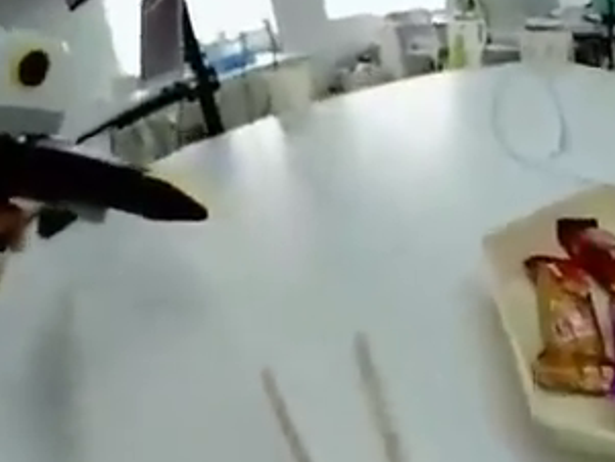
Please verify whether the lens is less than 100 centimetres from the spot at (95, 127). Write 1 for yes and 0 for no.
1
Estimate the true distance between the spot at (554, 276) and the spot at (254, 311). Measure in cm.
16.9 centimetres.
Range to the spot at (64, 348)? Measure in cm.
27.8 centimetres.
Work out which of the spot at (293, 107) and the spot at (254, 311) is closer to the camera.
The spot at (254, 311).
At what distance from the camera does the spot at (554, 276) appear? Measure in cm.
18.6 centimetres.
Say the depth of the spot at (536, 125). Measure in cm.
44.5 centimetres.
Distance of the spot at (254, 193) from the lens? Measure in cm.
42.8 centimetres.
